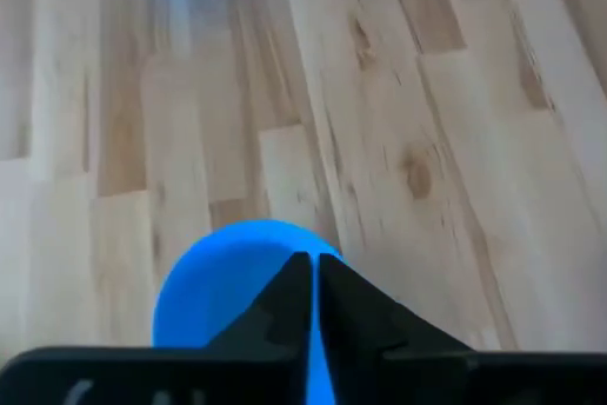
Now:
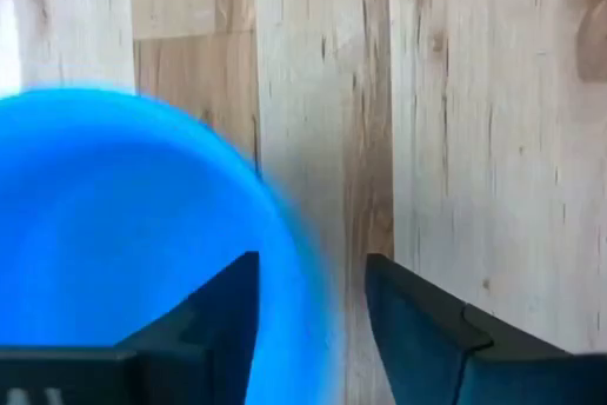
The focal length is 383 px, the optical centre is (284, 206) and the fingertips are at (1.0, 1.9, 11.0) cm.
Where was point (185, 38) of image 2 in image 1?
[233, 200]
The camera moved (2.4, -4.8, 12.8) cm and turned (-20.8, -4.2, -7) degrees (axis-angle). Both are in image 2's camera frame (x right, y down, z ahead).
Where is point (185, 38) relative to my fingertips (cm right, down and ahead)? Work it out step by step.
Match in image 1: (233, 200)
Lens distortion: small
Without the rotation = (233, 200) rotated by (20.8, 4.2, 7) degrees = (269, 49)
Disparity in x = 269 - 185 = 84 px
Pixels from centre = 269 - 284 = -15 px
Depth = (focal length * move right - pixels from centre * move ahead) / disparity = (383 * 2.4 - (-15) * 12.8) / 84 = (919.2 - (-192)) / 84 = 1111.2 / 84 = 13.2 cm
Right of the camera = (x - centre x) * depth / focal length = (185 - 284) * 13.2 / 383 = -3.4 cm
Down from the camera = (y - centre y) * depth / focal length = (38 - 206) * 13.2 / 383 = -5.8 cm
From the fingertips = (right, down, depth) - fingertips = (-3.4, -5.8, 13.2) - (1.0, 1.9, 11.0) = (-4.4, -7.7, 2.2) cm
If I closed now, would that point be between the fingertips? no
